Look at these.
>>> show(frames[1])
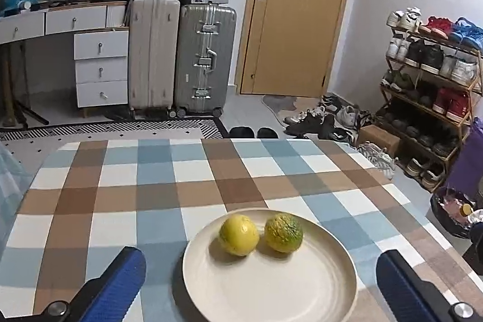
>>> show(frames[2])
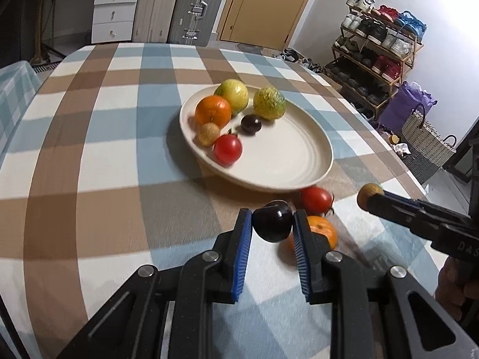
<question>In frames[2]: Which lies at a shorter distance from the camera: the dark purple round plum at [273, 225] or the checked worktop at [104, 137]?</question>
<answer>the dark purple round plum</answer>
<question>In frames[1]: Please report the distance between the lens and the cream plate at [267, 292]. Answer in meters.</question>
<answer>0.292 meters</answer>
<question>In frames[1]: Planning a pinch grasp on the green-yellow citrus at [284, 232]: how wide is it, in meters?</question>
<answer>0.049 meters</answer>
